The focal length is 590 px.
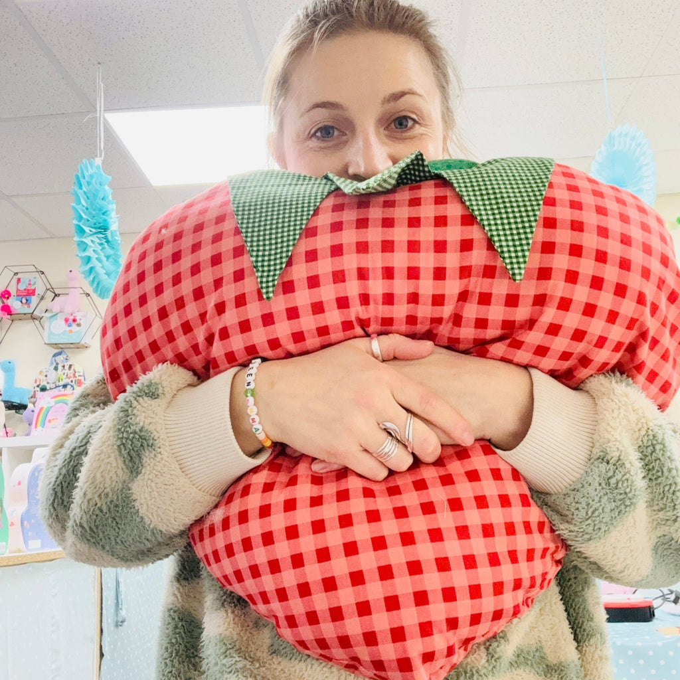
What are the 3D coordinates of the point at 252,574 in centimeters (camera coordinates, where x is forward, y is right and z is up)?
(47, -7, -19)

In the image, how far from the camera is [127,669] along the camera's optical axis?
178cm

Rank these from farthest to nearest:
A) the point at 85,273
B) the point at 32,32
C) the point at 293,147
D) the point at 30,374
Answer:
the point at 30,374 > the point at 32,32 > the point at 85,273 > the point at 293,147

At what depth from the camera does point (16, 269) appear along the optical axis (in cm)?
336

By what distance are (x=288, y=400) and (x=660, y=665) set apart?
1.32m

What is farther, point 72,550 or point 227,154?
point 227,154

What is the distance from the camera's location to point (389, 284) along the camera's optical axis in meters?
0.48

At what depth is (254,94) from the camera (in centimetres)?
215

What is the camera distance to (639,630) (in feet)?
4.90

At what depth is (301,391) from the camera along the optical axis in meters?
0.50

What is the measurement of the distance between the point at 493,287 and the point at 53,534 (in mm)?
479

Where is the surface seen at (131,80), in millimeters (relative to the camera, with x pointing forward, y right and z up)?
(2031, -725, 902)

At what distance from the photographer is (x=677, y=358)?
520 millimetres

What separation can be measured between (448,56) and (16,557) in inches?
68.4

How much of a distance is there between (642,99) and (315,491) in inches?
99.3

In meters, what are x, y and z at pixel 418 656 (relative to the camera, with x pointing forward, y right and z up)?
(0.44, 0.06, -0.24)

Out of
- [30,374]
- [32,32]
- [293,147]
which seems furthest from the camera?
[30,374]

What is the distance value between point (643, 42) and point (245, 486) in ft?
7.28

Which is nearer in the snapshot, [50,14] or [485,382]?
[485,382]

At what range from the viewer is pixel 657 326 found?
0.49 m

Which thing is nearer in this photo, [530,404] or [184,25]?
[530,404]

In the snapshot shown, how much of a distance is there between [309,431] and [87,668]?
163cm

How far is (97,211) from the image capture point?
155 cm
